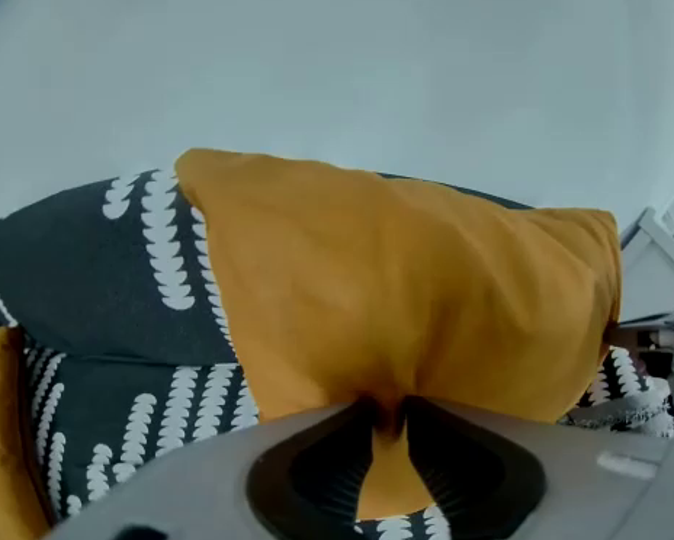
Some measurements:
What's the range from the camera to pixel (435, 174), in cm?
Around 28.0 centimetres.

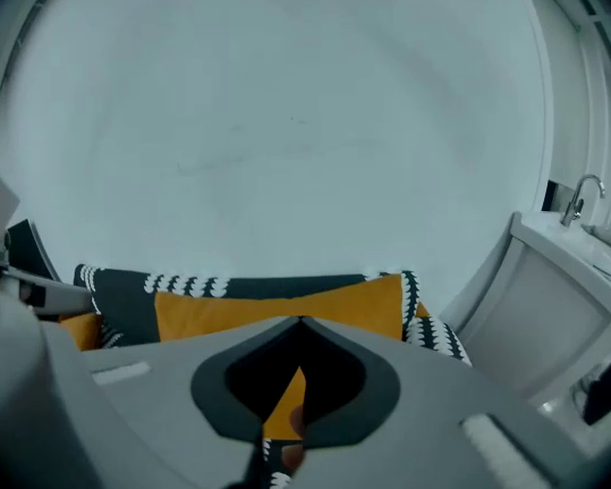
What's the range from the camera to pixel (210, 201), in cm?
Around 35.5 centimetres.

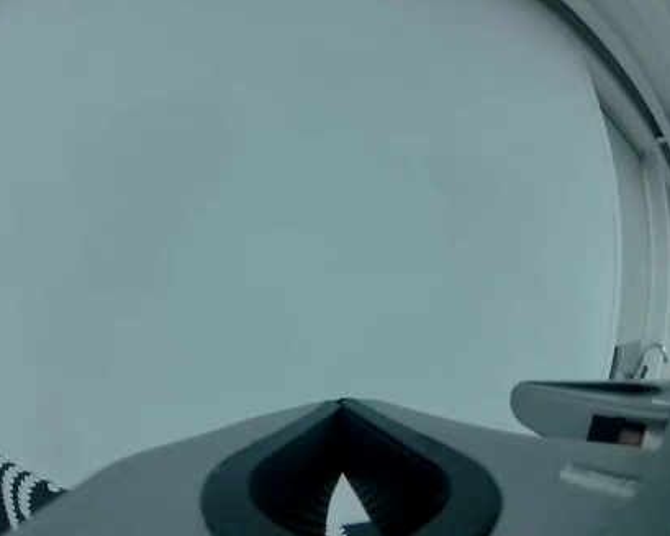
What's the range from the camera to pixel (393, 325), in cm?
Around 42.9 centimetres.

